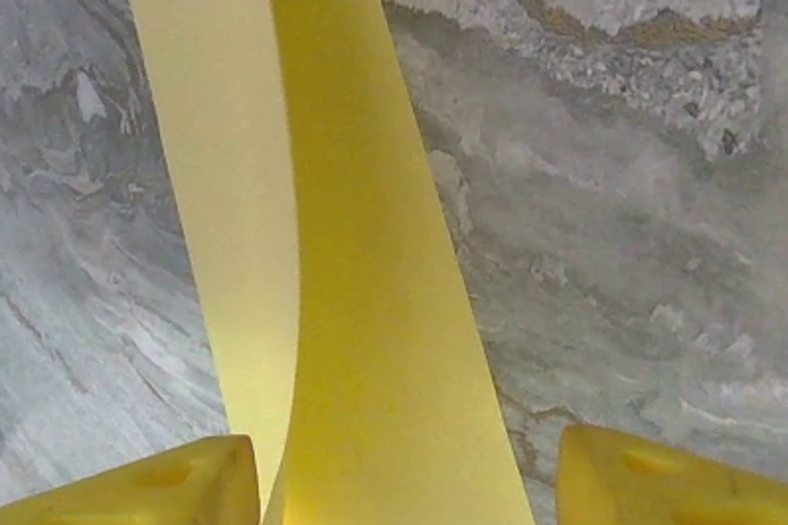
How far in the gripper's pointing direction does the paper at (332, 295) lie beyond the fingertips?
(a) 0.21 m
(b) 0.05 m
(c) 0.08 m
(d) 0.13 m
c

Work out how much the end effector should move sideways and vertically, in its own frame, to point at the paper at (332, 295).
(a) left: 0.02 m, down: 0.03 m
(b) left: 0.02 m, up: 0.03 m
a

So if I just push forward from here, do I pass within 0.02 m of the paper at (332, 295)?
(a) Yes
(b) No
b

